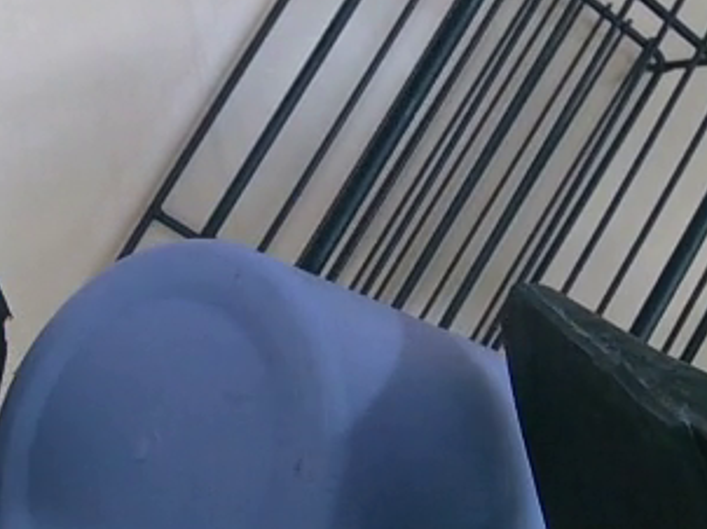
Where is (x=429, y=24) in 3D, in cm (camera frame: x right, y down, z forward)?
(3.8, -12.0, 45.6)

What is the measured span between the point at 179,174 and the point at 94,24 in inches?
3.08

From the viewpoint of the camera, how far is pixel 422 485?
0.129m

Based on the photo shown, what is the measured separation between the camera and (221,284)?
129 mm

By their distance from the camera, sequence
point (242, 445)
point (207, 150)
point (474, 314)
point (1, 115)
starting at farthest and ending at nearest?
point (474, 314) → point (207, 150) → point (1, 115) → point (242, 445)

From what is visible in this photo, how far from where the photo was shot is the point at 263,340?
12.3cm

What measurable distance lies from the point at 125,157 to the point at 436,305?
17.5cm

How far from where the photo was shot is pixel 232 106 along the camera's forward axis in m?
0.428

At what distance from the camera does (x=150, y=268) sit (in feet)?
0.443

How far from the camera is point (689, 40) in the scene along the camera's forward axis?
46.5cm

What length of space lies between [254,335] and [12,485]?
44 millimetres

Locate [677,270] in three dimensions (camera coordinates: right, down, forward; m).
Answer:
(0.079, 0.001, 0.230)

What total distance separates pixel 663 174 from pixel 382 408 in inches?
17.13

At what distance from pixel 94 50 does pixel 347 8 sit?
0.123 meters

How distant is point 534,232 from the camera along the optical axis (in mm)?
492

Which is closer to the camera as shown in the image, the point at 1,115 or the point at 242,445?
the point at 242,445

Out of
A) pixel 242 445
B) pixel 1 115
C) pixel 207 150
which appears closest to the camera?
pixel 242 445

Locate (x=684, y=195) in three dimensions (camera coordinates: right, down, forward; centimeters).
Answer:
(18.6, -4.0, 52.8)

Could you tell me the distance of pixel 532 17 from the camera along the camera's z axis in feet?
1.558

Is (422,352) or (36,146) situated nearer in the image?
(422,352)

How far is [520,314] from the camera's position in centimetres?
14.6

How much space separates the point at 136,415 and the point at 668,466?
0.227ft
